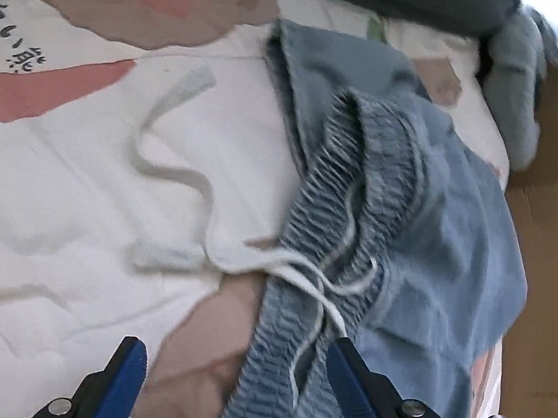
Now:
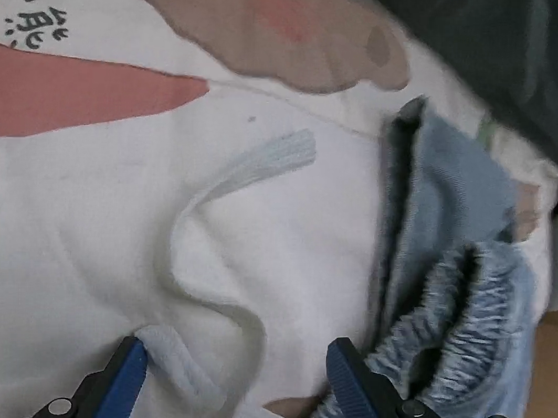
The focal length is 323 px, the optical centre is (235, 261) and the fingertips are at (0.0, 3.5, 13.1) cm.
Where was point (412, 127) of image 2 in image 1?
[279, 38]
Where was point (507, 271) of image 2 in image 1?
[400, 107]
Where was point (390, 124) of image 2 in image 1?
[266, 45]
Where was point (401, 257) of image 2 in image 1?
[302, 121]
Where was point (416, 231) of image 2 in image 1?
[310, 104]
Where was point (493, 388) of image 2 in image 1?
[431, 198]
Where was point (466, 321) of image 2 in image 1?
[369, 144]
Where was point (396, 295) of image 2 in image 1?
[308, 146]
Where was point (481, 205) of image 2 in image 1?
[366, 74]
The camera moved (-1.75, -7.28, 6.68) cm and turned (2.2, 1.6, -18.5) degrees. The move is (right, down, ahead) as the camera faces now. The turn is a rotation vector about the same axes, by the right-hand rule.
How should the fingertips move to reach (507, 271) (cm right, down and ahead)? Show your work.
In image 1: (400, 107)
Lens distortion: too large to triangulate
Depth ≈ 14.2 cm
Right of the camera ≈ 16.3 cm
Down from the camera ≈ 0.6 cm
From the fingertips = (right, down, depth) - fingertips = (16.3, 0.6, 14.2) - (0.0, 3.5, 13.1) = (16.3, -2.9, 1.1) cm
Would the fingertips close on that exact spot? no
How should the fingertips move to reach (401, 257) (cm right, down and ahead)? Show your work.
In image 1: (302, 121)
Lens distortion: too large to triangulate
Depth ≈ 15.7 cm
Right of the camera ≈ 8.9 cm
Down from the camera ≈ -0.2 cm
From the fingertips = (right, down, depth) - fingertips = (8.9, -0.2, 15.7) - (0.0, 3.5, 13.1) = (8.9, -3.7, 2.6) cm
Would the fingertips close on that exact spot? no
